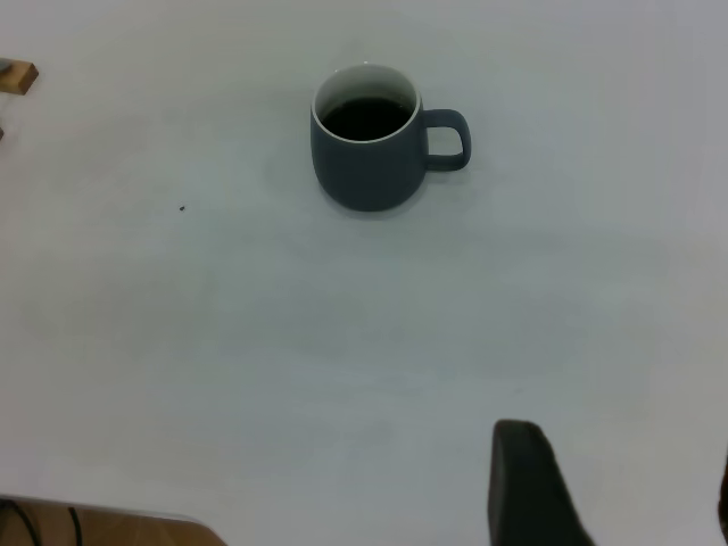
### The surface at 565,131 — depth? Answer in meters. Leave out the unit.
0.590

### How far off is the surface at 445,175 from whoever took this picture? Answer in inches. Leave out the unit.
22.5

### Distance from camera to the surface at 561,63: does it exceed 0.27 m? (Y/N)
Y.

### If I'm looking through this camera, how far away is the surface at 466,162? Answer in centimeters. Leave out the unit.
55.6

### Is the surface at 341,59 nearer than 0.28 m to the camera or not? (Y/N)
N.

